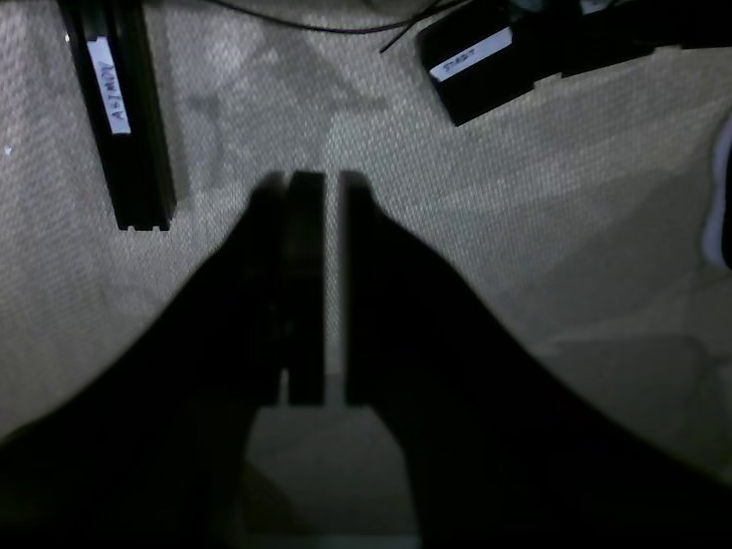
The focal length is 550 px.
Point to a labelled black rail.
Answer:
[116, 100]

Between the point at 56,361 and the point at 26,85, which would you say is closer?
the point at 26,85

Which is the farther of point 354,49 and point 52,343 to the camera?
point 52,343

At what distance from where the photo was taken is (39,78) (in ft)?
1.30

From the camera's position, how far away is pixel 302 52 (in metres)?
0.40

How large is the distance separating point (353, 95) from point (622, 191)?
275 mm

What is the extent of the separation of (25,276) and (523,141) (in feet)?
1.56

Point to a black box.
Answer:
(489,70)

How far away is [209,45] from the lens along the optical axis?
39.4 centimetres

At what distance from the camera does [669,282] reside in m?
0.61

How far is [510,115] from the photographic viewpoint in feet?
1.50

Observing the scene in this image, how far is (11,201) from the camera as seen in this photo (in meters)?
0.46

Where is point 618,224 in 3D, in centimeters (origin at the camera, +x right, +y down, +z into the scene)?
(24.9, -5.1, 54.6)

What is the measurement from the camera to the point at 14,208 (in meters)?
0.47

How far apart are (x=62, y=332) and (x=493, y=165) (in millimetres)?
463

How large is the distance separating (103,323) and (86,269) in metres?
0.07

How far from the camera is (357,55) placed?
16.12 inches

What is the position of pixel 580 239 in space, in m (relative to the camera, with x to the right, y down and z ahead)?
(0.215, -0.036, 0.553)
